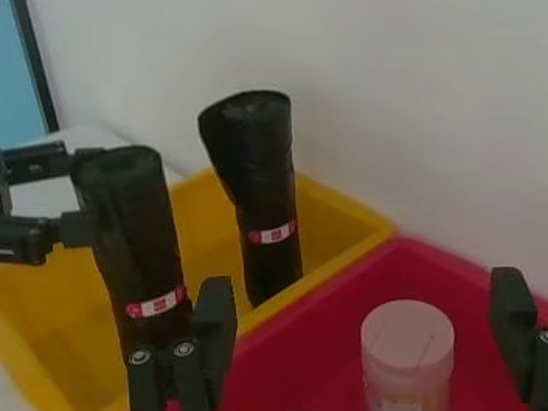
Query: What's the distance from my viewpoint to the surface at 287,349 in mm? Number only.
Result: 368
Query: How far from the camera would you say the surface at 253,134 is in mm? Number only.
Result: 379
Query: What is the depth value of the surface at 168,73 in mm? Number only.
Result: 613
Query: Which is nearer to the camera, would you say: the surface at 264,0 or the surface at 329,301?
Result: surface at 329,301
